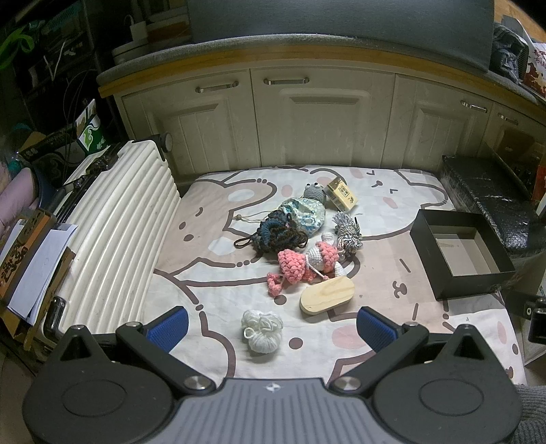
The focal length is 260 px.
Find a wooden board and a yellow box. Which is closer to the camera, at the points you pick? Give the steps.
Wooden board: pixel (323, 296), depth ≈ 38.9 cm
Yellow box: pixel (338, 191), depth ≈ 53.2 cm
Compare the depths: 38.9 < 53.2
Closer: wooden board
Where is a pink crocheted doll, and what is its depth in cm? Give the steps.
Pixel: (298, 267)
Opposite edges: (267, 274), (338, 253)
Apparent size = √((338 - 267)² + (274 - 253)²) = 74 px
Physical size ≈ 12.7 cm
Distance from the camera = focal length · physical size / apparent size = 260 · 12.7 / 74 = 44.6 cm
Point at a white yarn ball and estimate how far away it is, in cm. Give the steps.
Pixel: (262, 327)
Opposite edges: (243, 329), (281, 334)
Apparent size = √((281 - 243)² + (334 - 329)²) = 38 px
Physical size ≈ 5.5 cm
Distance from the camera = focal length · physical size / apparent size = 260 · 5.5 / 38 = 37.6 cm
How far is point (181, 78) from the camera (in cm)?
47.1
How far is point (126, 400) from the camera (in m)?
0.05
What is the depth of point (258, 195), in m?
0.61
